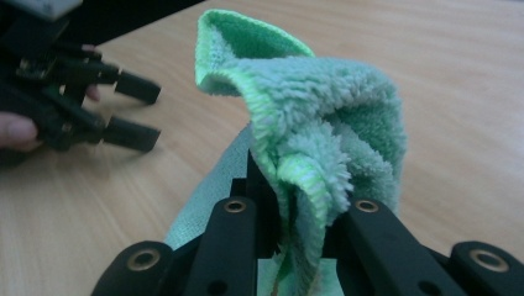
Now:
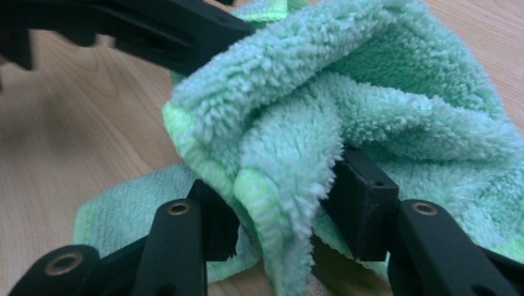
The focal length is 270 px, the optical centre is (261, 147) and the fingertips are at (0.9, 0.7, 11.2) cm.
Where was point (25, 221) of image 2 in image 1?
[26, 281]
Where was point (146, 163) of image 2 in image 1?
[125, 233]
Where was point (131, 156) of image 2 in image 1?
[114, 227]
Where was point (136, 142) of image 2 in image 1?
[119, 214]
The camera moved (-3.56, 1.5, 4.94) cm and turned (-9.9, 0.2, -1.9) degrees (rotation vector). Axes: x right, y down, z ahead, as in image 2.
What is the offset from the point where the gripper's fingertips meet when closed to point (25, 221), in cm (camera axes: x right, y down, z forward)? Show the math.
Same point in image 1: (26, 281)
Lens distortion: small
With the camera's turn undone = (26, 281) rotated by (9.9, -0.2, 1.9) degrees = (36, 220)
Shift in x = 36 − 25 = 11 px
Pixels from centre = 36 − 261 = -225 px
Depth = (focal length × move right − pixels from centre × move ahead) ÷ shift = (270 × (-3.56) − (-225) × 4.94) ÷ 11 = (-961.2 − (-1111.5)) ÷ 11 = 150.3 ÷ 11 = 13.7 cm
Right of the camera ≈ -12.2 cm
Down from the camera ≈ 3.8 cm
From the fingertips = (right, down, depth) − fingertips = (-12.2, 3.8, 13.7) − (0.9, 0.7, 11.2) = (-13.1, 3.1, 2.5) cm
Between the fingers? no
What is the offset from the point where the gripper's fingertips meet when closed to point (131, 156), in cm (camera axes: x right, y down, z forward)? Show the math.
Same point in image 1: (114, 227)
Lens distortion: small
With the camera's turn undone = (114, 227) rotated by (9.9, -0.2, 1.9) degrees = (116, 174)
Shift in y = 174 − 156 = 18 px
Pixels from centre = 174 − 147 = 27 px
Depth = (focal length × move down − pixels from centre × move ahead) ÷ shift = (270 × 1.5 − 27 × 4.94) ÷ 18 = (405 − 133.38) ÷ 18 = 271.62 ÷ 18 = 15.1 cm
Right of the camera = (x − centre x) × depth ÷ focal length = (131 − 261) × 15.1 ÷ 270 = -7.3 cm
Down from the camera = (y − centre y) × depth ÷ focal length = (156 − 147) × 15.1 ÷ 270 = 0.5 cm
From the fingertips = (right, down, depth) − fingertips = (-7.3, 0.5, 15.1) − (0.9, 0.7, 11.2) = (-8.2, -0.2, 3.9) cm
Between the fingers? no
